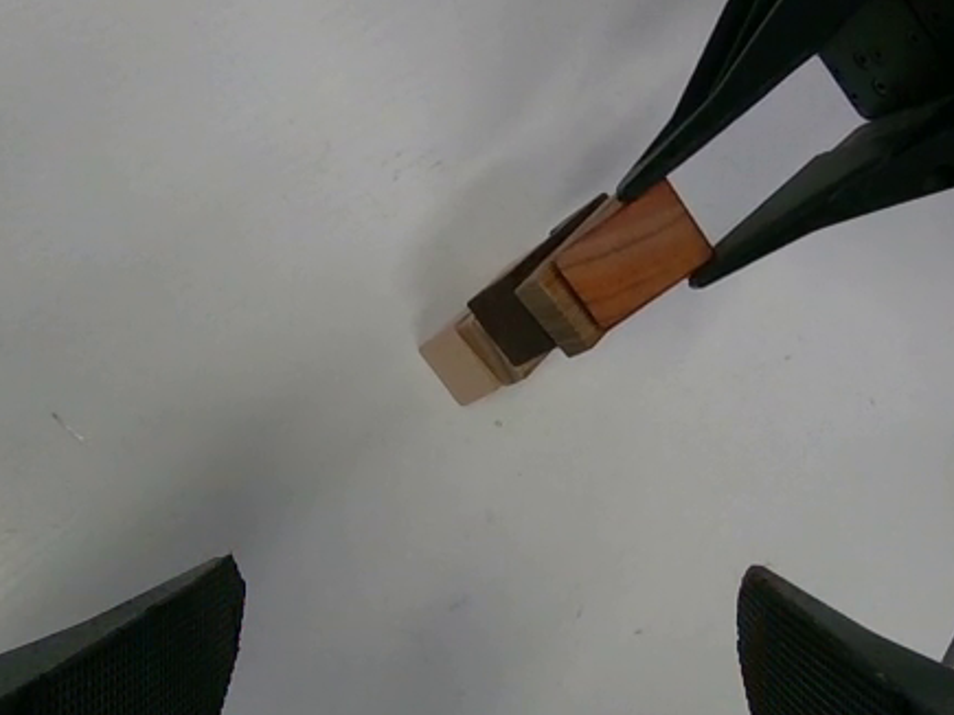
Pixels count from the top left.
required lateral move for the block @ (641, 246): Right.
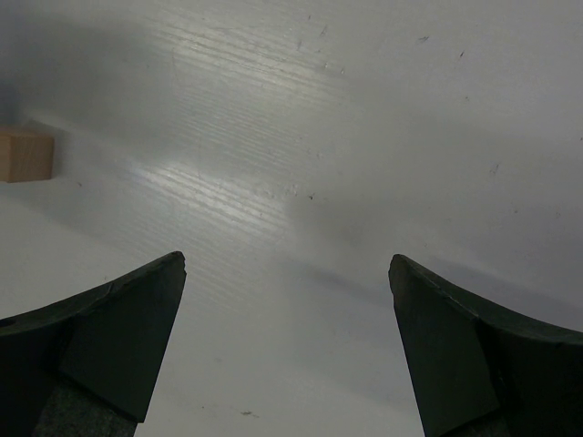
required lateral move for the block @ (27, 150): Left.
